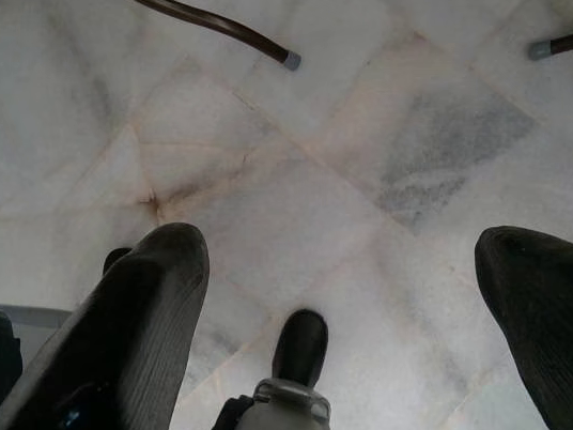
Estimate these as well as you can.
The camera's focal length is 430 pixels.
pixel column 57, row 248 depth (from camera) (centimeters):
70.8
pixel column 520, row 271 distance to camera (centimeters):
8.3
which farther pixel column 62, row 127 vs pixel column 467, row 426:
pixel column 62, row 127
sensor-to-pixel column 478, row 82 distance (centimeters):
67.3
pixel column 420, row 275 camera range (centimeters):
65.2
pixel column 119, row 162 depth value (centimeters):
70.9
